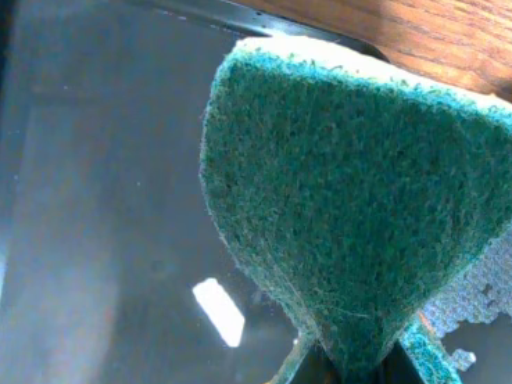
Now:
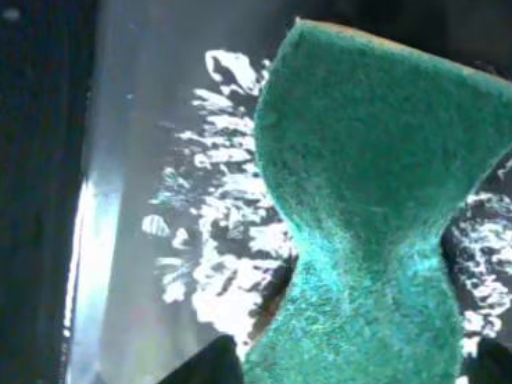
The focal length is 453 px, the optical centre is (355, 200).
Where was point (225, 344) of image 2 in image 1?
on the gripper
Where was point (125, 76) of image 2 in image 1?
[13, 165]
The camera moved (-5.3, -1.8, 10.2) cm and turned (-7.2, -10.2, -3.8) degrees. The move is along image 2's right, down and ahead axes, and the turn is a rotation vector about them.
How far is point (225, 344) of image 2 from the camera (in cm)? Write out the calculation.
Match in image 1: it moves with the camera, so can't triangulate
Estimated depth: about 8.7 cm
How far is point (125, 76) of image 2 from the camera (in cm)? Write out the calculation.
Match in image 1: (13, 165)
Lens distortion: small
With the camera's turn undone = (13, 165) rotated by (7.2, 10.2, 3.8) degrees = (125, 95)
Shift in y = 95 - 76 = 19 px
Pixels from centre = 95 - 200 = -105 px
Depth = (focal length * move down - pixels from centre * move ahead) / shift = (453 * (-1.8) - (-105) * 10.2) / 19 = (-815.4 - (-1071)) / 19 = 255.6 / 19 = 13.5 cm
